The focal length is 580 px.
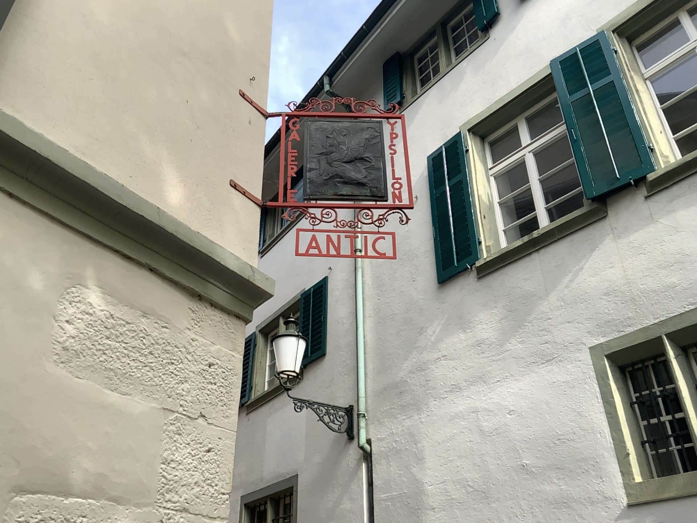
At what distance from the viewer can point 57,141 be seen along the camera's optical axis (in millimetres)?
1846

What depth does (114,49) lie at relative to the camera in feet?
7.19

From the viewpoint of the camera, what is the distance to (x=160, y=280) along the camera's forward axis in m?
2.02

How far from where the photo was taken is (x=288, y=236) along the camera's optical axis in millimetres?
2582

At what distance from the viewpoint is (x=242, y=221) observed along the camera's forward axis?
8.26ft

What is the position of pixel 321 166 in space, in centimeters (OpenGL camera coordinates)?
(-10, 46, -278)

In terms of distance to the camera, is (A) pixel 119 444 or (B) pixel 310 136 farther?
(B) pixel 310 136

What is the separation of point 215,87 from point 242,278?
0.96m

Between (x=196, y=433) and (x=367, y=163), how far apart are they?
58.0 inches

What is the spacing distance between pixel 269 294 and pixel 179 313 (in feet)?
1.46

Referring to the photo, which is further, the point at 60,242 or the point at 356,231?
the point at 356,231

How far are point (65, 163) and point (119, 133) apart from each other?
38 centimetres

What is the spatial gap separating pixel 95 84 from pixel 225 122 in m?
0.69

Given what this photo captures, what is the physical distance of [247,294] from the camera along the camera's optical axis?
234 cm

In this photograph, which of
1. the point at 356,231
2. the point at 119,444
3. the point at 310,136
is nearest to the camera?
the point at 119,444

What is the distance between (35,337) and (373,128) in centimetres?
190

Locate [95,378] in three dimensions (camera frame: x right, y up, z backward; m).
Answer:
(-0.72, -0.34, -1.70)

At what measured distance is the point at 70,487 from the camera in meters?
1.54

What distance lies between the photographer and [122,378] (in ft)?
5.81

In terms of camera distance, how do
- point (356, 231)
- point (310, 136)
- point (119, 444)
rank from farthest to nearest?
point (310, 136) > point (356, 231) > point (119, 444)

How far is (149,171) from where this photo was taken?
7.03 ft

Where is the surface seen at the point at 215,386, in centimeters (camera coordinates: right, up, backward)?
(-46, -45, -209)
